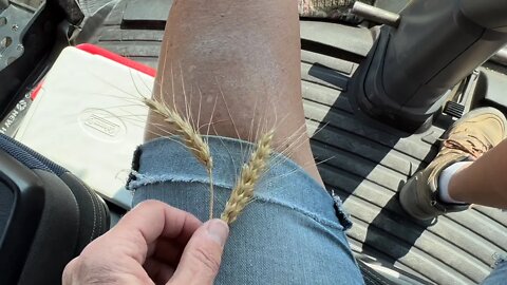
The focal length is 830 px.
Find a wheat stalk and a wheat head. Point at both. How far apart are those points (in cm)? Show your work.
Wheat stalk: at (187, 139), depth ≈ 62.7 cm
Wheat head: at (248, 178), depth ≈ 60.9 cm
Gap across the image ≈ 5.4 cm
Depth gap = 62.7 - 60.9 = 1.8 cm
Straight-line distance = √(gap across the image² + depth gap²) = √(5.4² + 1.8²) = 5.7 cm
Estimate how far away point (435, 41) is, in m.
0.77
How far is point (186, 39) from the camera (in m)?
0.69
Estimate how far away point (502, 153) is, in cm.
74.1
